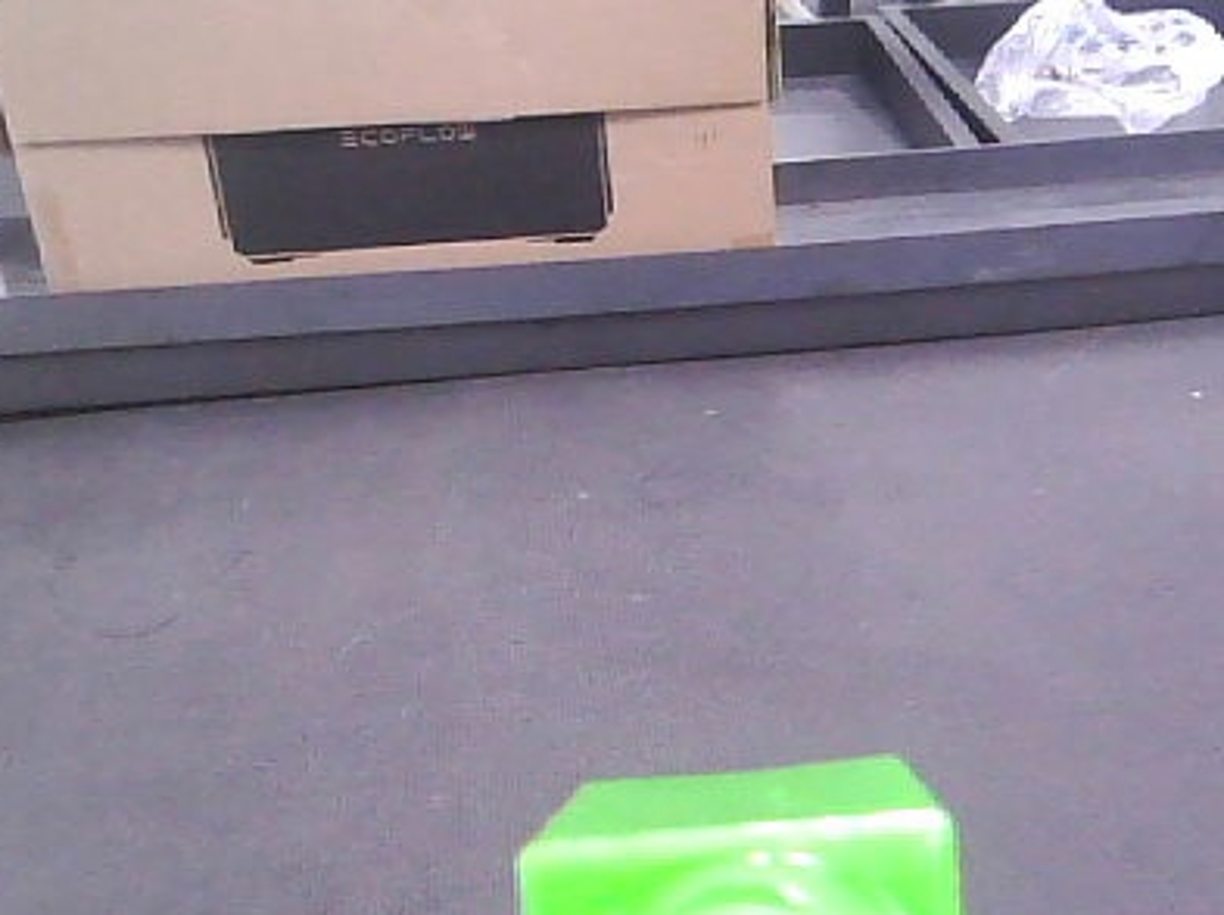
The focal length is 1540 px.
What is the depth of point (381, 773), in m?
0.699
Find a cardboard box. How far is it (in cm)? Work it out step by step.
Location: (210, 129)
Edge pixels: (4, 132), (770, 132)
Apparent span = 770 - 4 = 766 px
True span: about 45.8 cm
Distance from the camera = focal length * true span / apparent span = 1540 * 45.8 / 766 = 92.1 cm
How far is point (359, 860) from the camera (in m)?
0.653
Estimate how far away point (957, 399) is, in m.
0.993
